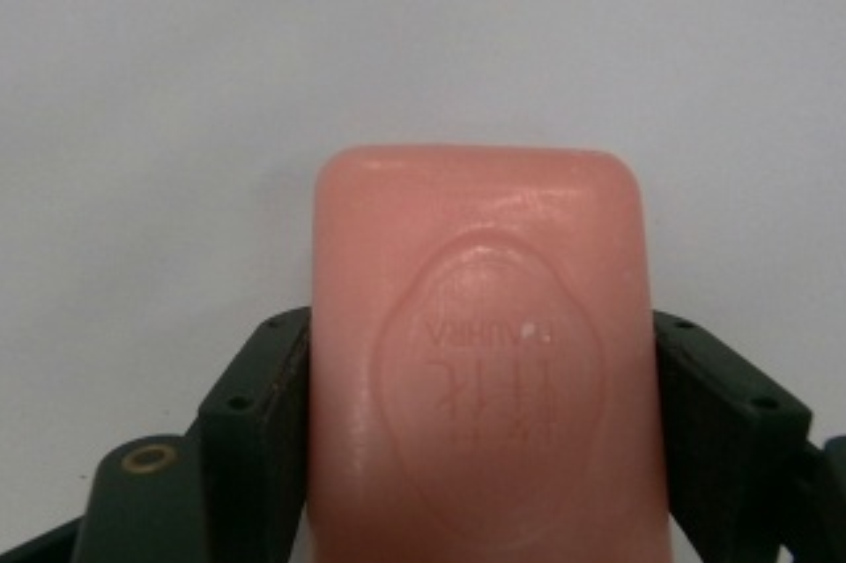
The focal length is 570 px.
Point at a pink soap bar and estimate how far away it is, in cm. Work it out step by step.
Position in the image: (487, 514)
Edges: (313, 389), (654, 389)
Span in the image = 654 − 313 = 341 px
Real span ≈ 4.8 cm
Distance = focal length × real span / span in the image = 570 × 4.8 / 341 = 8.0 cm
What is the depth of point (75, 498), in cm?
10.4
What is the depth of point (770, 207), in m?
0.12
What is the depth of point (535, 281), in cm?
8.0
